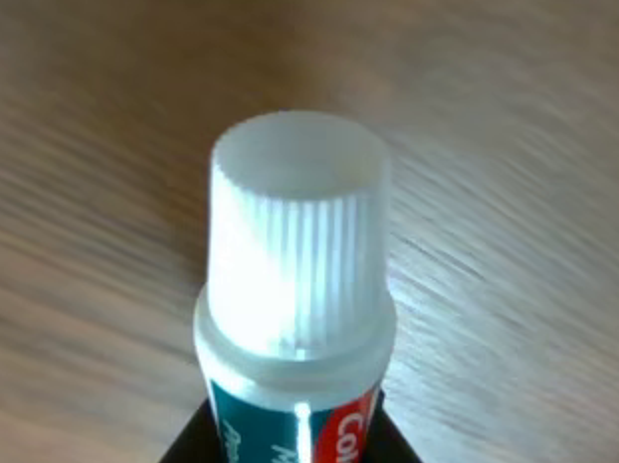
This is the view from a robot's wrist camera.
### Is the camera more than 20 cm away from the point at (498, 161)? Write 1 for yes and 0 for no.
0

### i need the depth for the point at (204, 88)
~8.1 cm.

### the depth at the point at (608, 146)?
~9.2 cm.

